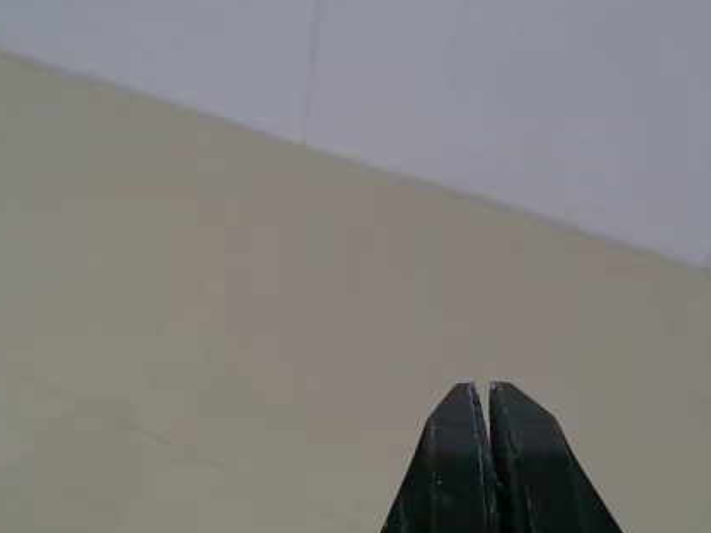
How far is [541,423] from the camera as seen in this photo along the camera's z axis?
3.19 inches

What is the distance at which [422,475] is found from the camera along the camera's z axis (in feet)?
0.244

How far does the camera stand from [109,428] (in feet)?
0.938

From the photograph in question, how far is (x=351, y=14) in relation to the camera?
0.558 m

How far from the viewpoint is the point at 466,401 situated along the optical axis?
0.089 metres

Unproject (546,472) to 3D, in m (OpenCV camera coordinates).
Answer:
(0.021, 0.023, 0.072)

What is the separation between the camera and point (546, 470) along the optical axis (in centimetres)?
7.2

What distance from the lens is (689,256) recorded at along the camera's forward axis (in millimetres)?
522

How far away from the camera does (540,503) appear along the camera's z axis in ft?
0.225

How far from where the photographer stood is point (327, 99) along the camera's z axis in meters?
0.590
